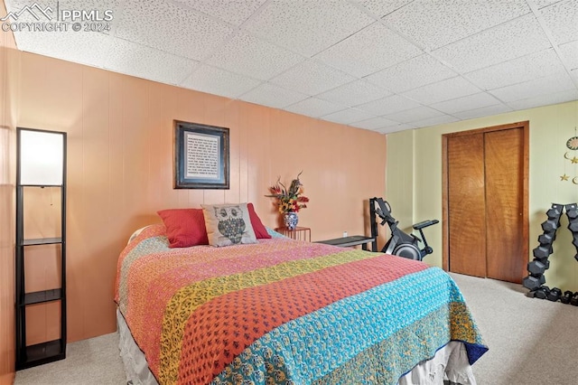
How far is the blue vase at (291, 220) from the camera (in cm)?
376.2
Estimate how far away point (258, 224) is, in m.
3.069
